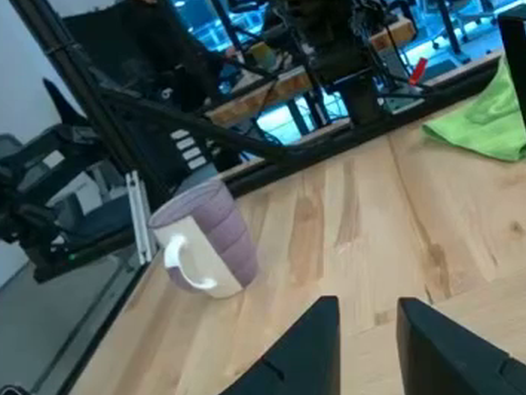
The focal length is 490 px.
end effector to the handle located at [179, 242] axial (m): 0.321
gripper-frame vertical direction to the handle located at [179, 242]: down
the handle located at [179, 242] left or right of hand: left
